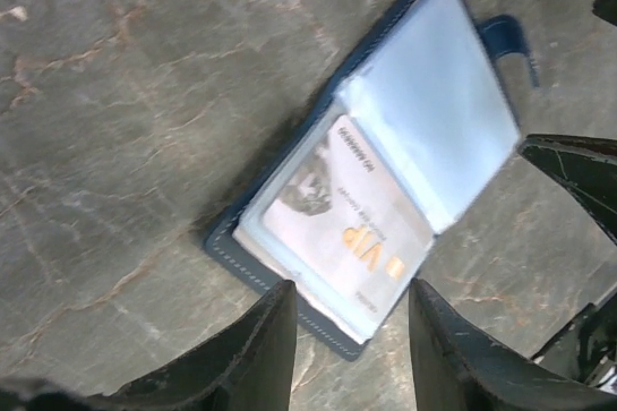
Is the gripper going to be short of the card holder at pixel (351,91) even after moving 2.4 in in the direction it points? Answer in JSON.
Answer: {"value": true}
